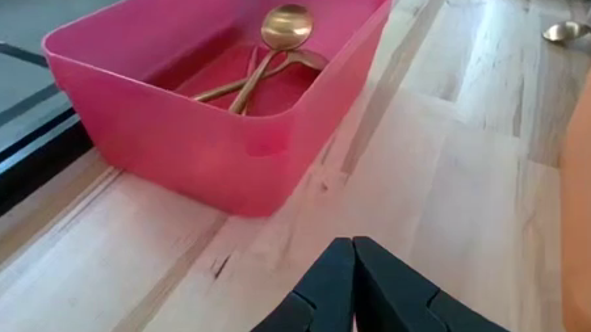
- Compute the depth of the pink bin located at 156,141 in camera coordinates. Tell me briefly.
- Depth: 19.7 cm.
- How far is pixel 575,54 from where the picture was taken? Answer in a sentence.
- It's about 38.7 cm away.
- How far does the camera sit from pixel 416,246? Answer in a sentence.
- The depth is 20.6 cm.
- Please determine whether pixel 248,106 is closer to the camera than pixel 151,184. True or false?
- False
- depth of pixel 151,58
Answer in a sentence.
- It's roughly 27.2 cm from the lens.
